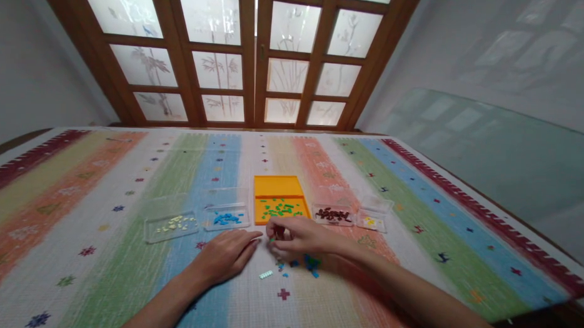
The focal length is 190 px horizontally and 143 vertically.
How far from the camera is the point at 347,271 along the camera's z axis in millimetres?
339

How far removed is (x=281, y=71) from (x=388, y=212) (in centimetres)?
199.2

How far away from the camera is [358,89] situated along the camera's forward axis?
2.268 metres

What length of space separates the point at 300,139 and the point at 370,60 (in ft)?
5.963

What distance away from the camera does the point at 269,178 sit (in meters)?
0.557

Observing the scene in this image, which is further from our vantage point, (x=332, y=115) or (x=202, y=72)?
(x=332, y=115)

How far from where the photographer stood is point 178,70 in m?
1.738

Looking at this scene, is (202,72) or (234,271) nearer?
(234,271)

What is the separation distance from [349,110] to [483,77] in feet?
3.775

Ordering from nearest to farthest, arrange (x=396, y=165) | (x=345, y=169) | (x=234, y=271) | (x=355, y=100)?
(x=234, y=271), (x=345, y=169), (x=396, y=165), (x=355, y=100)

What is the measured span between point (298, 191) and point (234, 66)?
185.8 cm

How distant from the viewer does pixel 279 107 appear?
7.476 feet

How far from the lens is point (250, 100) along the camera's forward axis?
2.103m

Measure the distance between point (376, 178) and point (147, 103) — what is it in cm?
225.2

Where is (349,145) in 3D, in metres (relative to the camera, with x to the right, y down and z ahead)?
(0.241, -0.097, 0.852)

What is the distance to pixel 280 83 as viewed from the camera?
2.055m

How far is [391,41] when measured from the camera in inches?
75.82

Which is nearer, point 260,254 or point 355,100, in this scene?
point 260,254

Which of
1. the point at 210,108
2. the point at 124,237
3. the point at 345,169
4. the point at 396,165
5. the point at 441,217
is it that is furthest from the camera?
the point at 210,108

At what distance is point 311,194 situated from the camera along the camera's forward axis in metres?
0.528

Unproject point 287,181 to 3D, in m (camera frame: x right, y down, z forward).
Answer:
(-0.014, 0.068, 0.555)

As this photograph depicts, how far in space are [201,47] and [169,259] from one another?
204.0 centimetres

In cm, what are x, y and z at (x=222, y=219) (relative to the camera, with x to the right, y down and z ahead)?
(-15.5, 16.5, 41.0)
